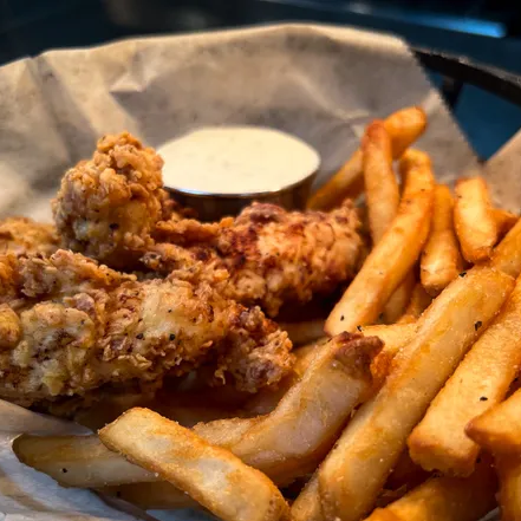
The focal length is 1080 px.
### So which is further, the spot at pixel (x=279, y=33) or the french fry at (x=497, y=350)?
spot at pixel (x=279, y=33)

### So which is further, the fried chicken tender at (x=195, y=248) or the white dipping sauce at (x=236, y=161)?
white dipping sauce

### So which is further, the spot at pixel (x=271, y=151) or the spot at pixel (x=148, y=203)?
spot at pixel (x=271, y=151)

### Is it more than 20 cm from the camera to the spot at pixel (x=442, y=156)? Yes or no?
Yes

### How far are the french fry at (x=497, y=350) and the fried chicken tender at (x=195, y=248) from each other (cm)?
11.4

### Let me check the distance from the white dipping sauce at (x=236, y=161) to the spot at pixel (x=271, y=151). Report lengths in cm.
1.7

